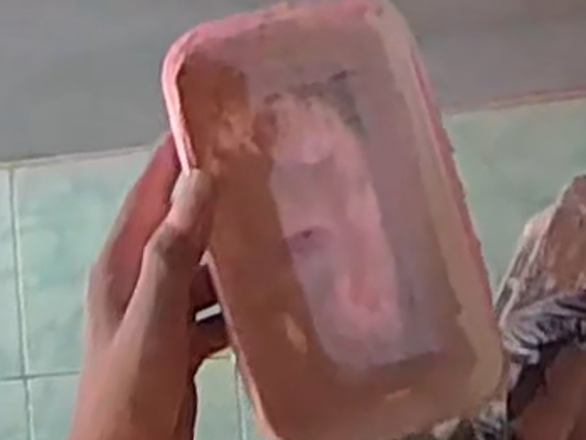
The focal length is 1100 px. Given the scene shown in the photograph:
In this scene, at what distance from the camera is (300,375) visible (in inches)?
20.39

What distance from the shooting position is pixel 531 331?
0.883 m

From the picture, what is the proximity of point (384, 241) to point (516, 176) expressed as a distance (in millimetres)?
1008

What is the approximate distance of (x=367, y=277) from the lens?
1.725ft

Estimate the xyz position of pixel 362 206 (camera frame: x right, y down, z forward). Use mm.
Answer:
(34, -7, 532)

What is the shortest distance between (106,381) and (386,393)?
13.9 cm

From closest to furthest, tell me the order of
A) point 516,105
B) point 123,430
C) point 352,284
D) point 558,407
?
point 123,430
point 352,284
point 558,407
point 516,105

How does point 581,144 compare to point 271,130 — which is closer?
point 271,130

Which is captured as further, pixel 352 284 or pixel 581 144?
pixel 581 144

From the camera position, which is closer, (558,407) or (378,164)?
(378,164)

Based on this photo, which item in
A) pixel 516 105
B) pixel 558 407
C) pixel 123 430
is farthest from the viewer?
pixel 516 105

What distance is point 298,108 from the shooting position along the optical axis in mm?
530

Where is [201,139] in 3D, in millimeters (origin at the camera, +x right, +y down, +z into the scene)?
(-44, -39, 526)

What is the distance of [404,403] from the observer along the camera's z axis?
0.516 metres

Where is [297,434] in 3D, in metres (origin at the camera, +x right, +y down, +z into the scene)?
(0.002, 0.100, 0.515)

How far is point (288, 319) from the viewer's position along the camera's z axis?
1.713ft

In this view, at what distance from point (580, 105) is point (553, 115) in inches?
1.52

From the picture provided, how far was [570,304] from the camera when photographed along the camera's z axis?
36.10 inches

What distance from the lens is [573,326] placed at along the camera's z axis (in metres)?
0.868

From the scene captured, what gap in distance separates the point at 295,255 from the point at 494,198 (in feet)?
3.346

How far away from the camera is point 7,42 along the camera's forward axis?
1018mm

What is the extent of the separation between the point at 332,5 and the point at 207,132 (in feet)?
0.306

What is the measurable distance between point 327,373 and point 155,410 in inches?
3.88
